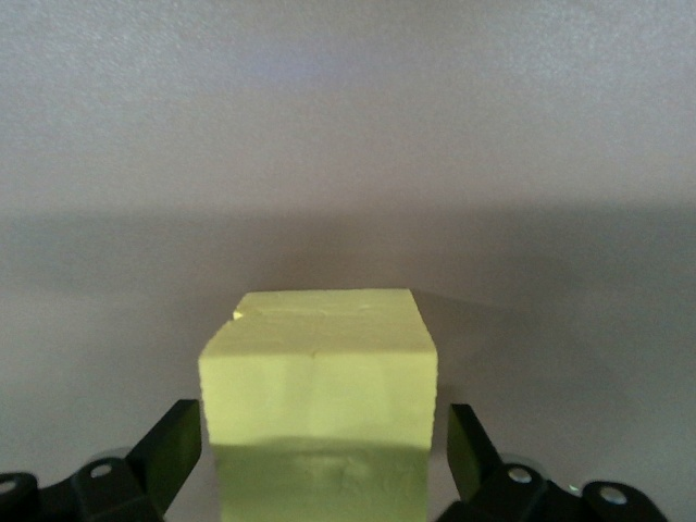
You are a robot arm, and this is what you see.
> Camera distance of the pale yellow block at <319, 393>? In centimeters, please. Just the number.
10.8
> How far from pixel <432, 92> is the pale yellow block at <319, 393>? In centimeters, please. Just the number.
10.2
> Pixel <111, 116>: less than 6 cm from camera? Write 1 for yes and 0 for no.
0
